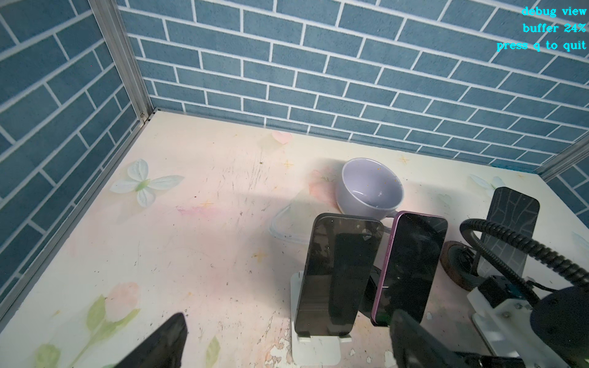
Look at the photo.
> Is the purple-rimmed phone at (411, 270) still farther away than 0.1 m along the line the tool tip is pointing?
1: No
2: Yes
2
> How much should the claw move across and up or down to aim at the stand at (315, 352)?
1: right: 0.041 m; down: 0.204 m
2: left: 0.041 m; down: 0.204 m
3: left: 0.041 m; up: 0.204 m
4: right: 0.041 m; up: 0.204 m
1
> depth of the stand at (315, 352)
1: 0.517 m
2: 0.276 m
2
